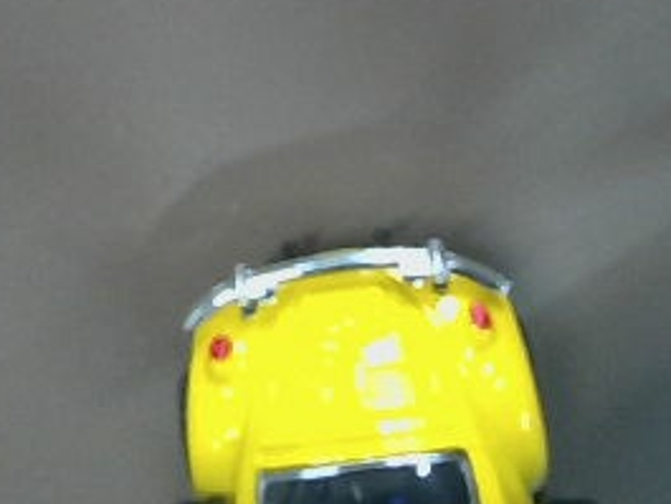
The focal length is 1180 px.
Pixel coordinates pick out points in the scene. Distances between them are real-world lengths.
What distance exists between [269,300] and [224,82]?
2.8cm

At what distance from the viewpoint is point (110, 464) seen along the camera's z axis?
0.578 feet

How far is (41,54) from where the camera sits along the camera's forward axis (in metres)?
0.14

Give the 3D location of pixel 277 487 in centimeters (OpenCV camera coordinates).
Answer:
(-0.7, 2.7, 14.0)

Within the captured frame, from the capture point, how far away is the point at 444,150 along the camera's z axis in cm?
15.5

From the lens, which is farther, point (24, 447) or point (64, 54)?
point (24, 447)

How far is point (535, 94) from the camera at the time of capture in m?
0.15

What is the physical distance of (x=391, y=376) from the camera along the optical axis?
141mm

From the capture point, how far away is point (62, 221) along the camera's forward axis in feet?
0.51

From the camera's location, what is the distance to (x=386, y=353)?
0.14 metres

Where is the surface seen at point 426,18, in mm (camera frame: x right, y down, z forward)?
(11, -29, 146)

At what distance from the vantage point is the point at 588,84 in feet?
0.50

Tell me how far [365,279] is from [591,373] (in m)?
0.05

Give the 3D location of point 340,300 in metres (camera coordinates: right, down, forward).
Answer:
(0.001, 0.006, 0.144)

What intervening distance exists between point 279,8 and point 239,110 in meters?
0.01

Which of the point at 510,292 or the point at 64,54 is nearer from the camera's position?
the point at 64,54

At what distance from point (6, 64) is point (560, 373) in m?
0.09

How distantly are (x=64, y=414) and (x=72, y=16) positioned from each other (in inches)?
2.36

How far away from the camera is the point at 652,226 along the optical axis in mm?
163
